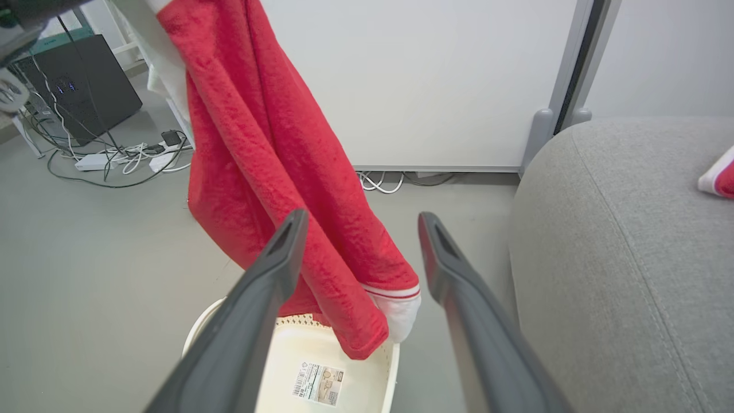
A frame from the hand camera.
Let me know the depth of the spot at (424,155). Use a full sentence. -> The z-distance from the camera to the spot at (424,155) is 78.0cm.
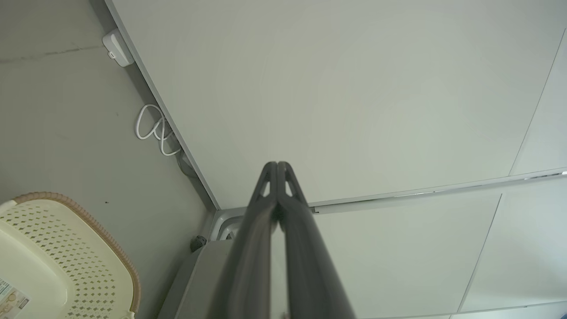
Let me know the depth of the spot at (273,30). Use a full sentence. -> The z-distance from the camera to the spot at (273,30) is 58.1cm.
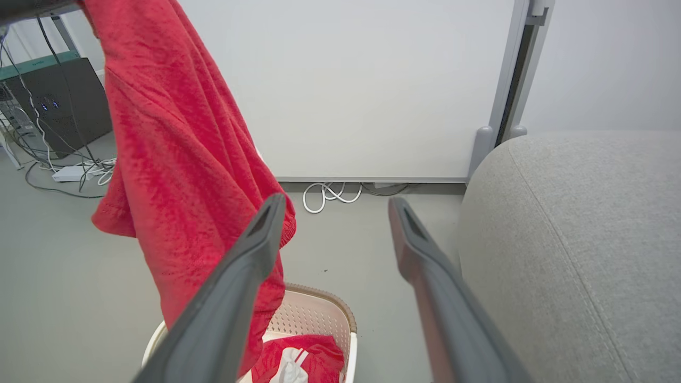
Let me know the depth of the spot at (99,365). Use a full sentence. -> The z-distance from the camera to the spot at (99,365) is 51.5cm.
